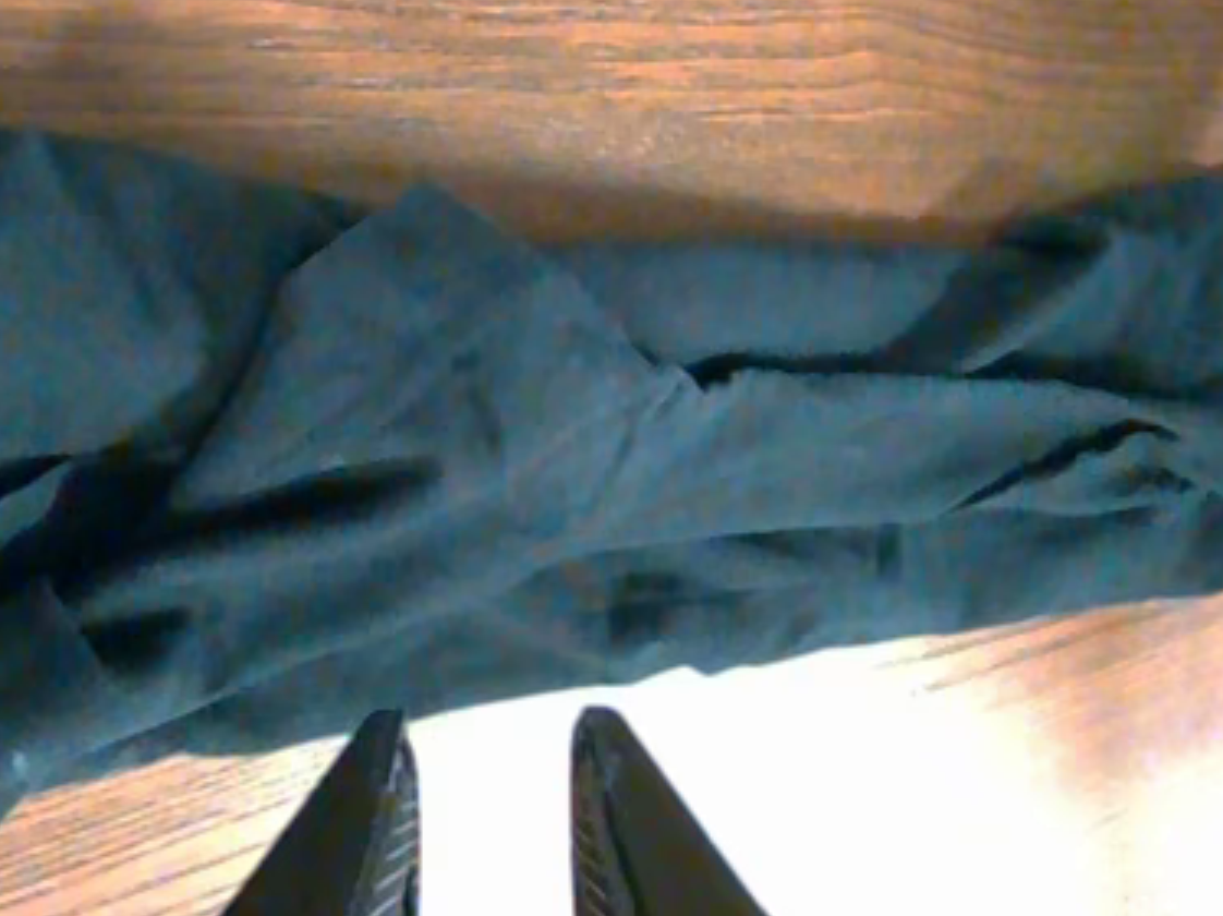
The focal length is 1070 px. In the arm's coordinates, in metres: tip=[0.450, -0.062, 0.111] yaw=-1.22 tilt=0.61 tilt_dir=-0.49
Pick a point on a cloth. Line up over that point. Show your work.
Cloth: at (197, 462)
Spot straight below the gripper: (220, 542)
Gap right in the picture ≈ -0.003 m
Gap up in the picture ≈ 0.014 m
Picture right, in the arm's axes = (cos(yaw), sin(yaw)) = (cos(-1.22), sin(-1.22)) = (0.344, -0.939)
Picture up, in the arm's axes = (-sin(yaw), cos(yaw)) = (0.939, 0.344)
Move = gap right × picture right + gap up × picture up = -0.003 × (0.344, -0.939) + 0.014 × (0.939, 0.344) = (0.012, 0.008) m
New position = tip + move = (0.450, -0.062) + (0.012, 0.008) = (0.462, -0.054) m
Length of the move = √(0.012² + 0.008²) = 0.014 m
Lined up to begin with (within 0.02 m)? 0.014 < 0.02, so yes
